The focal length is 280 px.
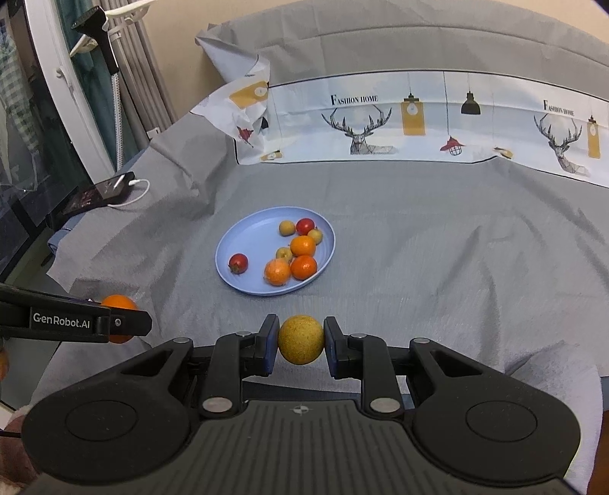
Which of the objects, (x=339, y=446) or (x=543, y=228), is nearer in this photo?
(x=339, y=446)

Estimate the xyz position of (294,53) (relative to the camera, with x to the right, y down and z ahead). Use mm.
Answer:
(-20, -554, 641)

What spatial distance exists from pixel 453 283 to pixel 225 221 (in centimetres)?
44.2

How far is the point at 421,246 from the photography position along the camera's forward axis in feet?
1.418

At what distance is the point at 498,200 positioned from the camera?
1.536ft

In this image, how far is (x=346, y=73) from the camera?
64.4 cm

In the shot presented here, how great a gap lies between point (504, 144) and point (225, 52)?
832 mm

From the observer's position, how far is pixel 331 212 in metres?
0.538

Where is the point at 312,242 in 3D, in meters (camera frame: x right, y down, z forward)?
(0.017, -0.021, 0.447)

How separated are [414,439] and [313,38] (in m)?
0.836

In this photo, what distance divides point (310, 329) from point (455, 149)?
0.691 meters

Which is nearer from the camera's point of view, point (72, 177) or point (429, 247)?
point (429, 247)

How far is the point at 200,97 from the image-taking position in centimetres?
98.0

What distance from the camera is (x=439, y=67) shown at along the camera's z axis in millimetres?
557

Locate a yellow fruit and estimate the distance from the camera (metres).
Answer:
(300, 339), 0.118 metres

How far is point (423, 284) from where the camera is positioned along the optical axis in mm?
381

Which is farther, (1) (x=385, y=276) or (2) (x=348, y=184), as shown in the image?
(2) (x=348, y=184)

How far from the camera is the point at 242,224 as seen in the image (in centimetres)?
51.6
